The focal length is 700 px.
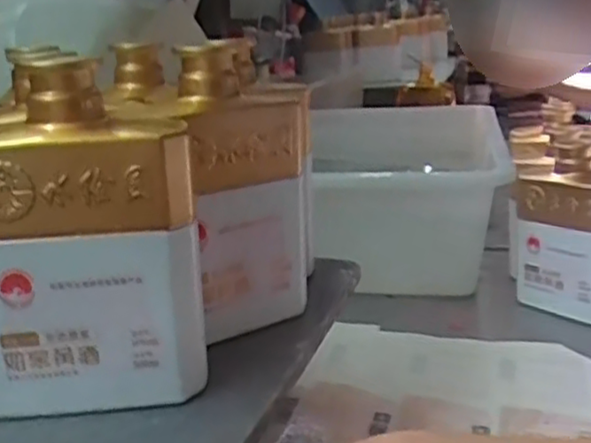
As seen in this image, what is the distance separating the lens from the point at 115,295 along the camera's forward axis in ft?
1.049

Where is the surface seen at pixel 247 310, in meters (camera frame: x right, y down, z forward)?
(-0.028, 0.052, 0.409)

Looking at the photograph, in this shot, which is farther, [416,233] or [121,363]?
[416,233]

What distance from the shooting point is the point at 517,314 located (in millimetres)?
729

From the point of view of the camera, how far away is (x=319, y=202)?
0.754m

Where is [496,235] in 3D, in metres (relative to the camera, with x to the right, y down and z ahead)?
(0.276, 0.019, 0.973)

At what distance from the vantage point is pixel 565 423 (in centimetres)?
53.4

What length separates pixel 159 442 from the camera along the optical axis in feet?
1.021

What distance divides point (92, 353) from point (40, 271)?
4.7 centimetres

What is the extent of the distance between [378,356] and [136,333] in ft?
1.156

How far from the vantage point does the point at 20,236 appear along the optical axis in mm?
306

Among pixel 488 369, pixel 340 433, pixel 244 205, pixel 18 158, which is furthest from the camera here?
pixel 488 369

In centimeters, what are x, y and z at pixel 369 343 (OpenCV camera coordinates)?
(7.0, 11.5, 66.1)

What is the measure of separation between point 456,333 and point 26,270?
0.469m

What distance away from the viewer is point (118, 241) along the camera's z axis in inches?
12.25

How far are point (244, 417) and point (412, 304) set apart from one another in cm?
43.9

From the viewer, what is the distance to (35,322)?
319 mm

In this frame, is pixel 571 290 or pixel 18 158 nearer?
pixel 18 158

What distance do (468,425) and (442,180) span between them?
0.816 feet

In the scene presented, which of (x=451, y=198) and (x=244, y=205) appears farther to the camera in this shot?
(x=451, y=198)

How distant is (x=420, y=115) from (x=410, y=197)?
1.565ft

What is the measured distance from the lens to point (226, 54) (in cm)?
37.5

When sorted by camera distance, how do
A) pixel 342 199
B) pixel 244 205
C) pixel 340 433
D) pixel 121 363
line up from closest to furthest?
pixel 121 363 < pixel 244 205 < pixel 340 433 < pixel 342 199
